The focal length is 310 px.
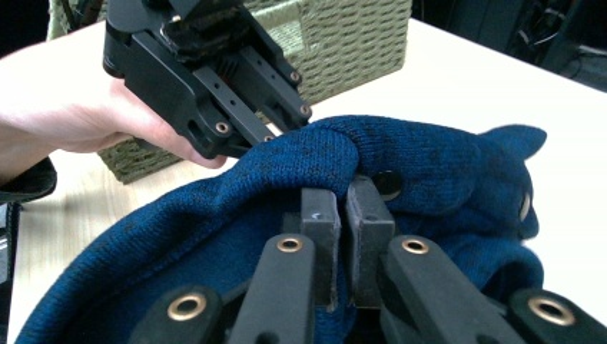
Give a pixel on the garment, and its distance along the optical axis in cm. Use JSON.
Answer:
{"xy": [430, 158], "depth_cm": 10.9}

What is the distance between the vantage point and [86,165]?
1.153ft

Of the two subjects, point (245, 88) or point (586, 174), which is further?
point (586, 174)

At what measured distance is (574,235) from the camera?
0.777 feet

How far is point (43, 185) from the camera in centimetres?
24.2

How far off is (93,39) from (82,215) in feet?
0.666

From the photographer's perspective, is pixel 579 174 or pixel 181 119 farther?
pixel 579 174

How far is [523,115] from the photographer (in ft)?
1.106

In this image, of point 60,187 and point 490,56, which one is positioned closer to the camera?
point 60,187

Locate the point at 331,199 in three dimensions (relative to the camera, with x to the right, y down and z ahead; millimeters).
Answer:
(8, 8, 86)

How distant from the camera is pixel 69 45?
0.167 meters

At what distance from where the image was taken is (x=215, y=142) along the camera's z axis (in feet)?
0.475

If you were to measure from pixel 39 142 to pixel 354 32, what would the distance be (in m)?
0.313

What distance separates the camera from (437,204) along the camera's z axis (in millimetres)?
113

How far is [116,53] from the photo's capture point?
4.91 inches

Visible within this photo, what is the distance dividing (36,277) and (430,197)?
0.314 meters

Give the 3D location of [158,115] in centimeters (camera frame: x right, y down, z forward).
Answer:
(-7.6, -3.0, 16.3)

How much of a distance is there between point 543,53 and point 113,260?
1.725 m
